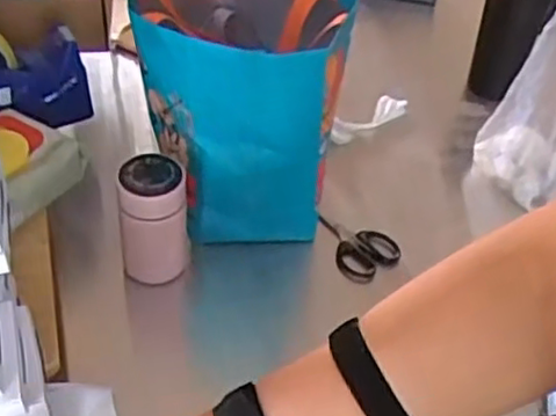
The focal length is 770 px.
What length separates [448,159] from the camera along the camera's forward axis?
0.981 meters

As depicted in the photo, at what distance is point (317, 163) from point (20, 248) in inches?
11.78

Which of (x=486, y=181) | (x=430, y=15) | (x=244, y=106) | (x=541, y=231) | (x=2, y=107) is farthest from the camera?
(x=430, y=15)

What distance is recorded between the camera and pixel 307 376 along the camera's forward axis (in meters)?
0.437

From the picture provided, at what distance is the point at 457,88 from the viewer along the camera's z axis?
4.319 ft

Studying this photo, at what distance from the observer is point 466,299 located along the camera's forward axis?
0.402 meters

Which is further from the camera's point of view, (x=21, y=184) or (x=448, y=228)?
(x=448, y=228)

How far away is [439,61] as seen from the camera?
130.2 centimetres

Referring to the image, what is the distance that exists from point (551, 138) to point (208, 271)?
1.383ft

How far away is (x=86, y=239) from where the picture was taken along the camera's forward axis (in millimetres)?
838

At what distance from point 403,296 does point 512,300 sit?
66 mm

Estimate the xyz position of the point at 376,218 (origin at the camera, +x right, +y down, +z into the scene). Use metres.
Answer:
(0.111, 0.012, 0.865)

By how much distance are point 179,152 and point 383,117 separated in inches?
13.71

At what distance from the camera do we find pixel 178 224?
0.739 m

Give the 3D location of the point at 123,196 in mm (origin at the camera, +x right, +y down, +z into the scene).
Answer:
(-140, -11, 699)

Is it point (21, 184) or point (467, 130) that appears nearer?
point (21, 184)

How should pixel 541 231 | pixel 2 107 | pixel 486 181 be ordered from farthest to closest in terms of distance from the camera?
1. pixel 486 181
2. pixel 2 107
3. pixel 541 231

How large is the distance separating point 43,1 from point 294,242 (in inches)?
18.55

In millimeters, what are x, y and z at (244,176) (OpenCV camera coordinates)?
(-34, -32, 776)

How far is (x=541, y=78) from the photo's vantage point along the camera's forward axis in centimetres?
89.1

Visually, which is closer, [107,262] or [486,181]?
[107,262]

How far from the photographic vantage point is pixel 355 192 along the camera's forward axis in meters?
0.892

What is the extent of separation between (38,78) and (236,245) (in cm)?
28.2
